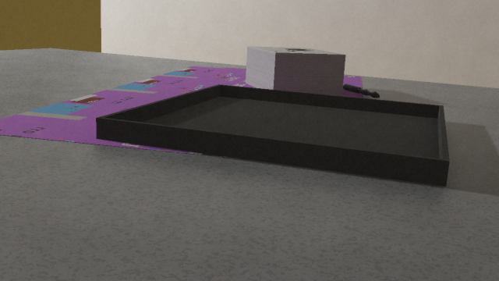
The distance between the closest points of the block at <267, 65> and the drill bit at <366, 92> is 3 cm.
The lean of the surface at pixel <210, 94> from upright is 1 degree.
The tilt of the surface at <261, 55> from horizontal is 90 degrees.
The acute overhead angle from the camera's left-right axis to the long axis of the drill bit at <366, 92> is 69 degrees.
